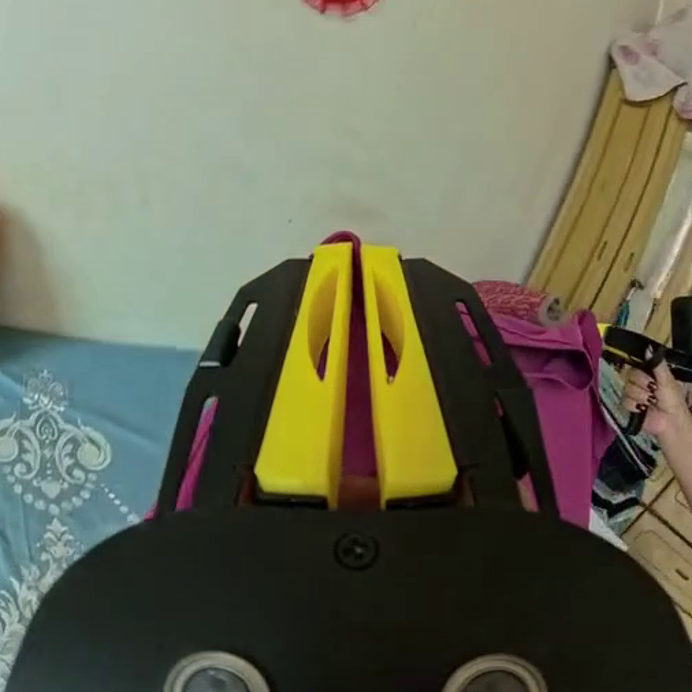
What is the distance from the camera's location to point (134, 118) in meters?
0.770

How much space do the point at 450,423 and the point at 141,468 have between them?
0.916 meters

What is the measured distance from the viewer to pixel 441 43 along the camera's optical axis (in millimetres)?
1029

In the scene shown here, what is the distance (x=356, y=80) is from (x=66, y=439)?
4.148 feet

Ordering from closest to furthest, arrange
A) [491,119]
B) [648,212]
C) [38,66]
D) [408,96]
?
1. [38,66]
2. [408,96]
3. [491,119]
4. [648,212]

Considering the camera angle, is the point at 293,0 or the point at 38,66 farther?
the point at 293,0

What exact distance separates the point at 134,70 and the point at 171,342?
2.705 ft

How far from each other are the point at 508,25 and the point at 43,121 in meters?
1.664

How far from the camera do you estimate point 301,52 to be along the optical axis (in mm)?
863

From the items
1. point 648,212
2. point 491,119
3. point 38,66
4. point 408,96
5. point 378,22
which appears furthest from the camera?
point 648,212

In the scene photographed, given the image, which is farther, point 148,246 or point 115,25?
point 148,246

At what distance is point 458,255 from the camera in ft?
5.670

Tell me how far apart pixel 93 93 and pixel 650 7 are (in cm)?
340.3

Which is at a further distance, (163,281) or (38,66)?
(163,281)

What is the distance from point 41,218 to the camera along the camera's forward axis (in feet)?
2.568

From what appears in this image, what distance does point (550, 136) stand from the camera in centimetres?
161.4

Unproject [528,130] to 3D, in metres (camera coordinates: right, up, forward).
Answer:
(0.883, 0.990, 1.509)

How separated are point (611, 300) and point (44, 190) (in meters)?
2.443

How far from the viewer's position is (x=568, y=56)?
135.1cm

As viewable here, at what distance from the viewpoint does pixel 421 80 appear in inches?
42.92

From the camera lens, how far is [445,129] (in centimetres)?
126.4

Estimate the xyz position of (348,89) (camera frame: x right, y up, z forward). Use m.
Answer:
(0.002, 0.774, 0.999)

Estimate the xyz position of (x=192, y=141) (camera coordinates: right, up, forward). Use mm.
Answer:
(-421, 527, 881)
